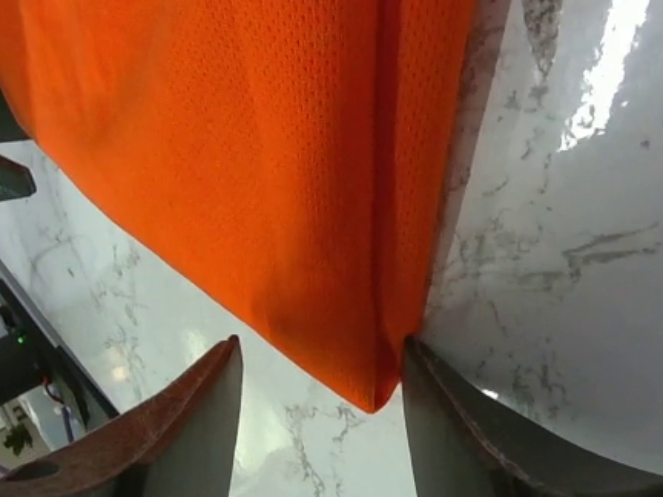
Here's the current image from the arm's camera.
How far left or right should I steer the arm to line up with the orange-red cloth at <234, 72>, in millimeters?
It's 19 millimeters left.

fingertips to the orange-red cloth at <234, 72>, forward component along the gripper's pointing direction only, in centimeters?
4.1 centimeters more.

